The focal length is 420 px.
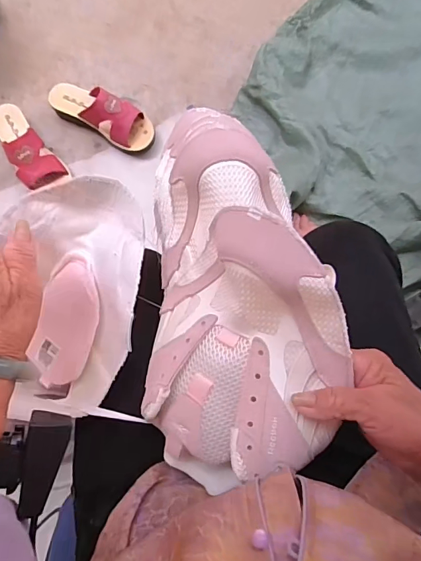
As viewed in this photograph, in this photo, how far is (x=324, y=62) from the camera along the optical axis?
3.124ft

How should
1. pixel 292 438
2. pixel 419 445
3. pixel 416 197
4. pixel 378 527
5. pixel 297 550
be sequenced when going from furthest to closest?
pixel 416 197, pixel 292 438, pixel 419 445, pixel 378 527, pixel 297 550

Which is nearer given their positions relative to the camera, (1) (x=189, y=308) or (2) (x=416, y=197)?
(1) (x=189, y=308)

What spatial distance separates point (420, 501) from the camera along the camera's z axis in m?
0.318

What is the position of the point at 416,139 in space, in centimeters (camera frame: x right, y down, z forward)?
(42.3, -28.0, 89.6)

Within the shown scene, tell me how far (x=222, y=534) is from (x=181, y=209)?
0.831 ft

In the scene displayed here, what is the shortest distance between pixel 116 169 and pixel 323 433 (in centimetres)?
72.7

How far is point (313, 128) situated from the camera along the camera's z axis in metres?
0.909

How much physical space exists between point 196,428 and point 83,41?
94.5 centimetres

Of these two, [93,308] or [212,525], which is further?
[93,308]

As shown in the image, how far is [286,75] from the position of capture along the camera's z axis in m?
0.908

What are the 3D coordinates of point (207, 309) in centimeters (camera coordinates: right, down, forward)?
(-0.2, 2.4, 32.5)

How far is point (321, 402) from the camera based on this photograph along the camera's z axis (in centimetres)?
27.7

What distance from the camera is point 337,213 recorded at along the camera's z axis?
853 mm

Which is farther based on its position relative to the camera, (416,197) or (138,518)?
(416,197)

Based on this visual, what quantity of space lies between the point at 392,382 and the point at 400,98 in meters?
0.832

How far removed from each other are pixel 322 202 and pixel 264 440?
64.6 cm

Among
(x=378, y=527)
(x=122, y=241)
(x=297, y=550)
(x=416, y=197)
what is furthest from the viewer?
(x=416, y=197)

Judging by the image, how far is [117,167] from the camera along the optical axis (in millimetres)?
888

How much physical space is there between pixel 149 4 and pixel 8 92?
36.3 centimetres

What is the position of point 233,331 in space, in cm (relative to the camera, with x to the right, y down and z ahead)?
(1.7, 3.9, 30.5)

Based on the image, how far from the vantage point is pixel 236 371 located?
0.984 feet

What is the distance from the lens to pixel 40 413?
0.307 m
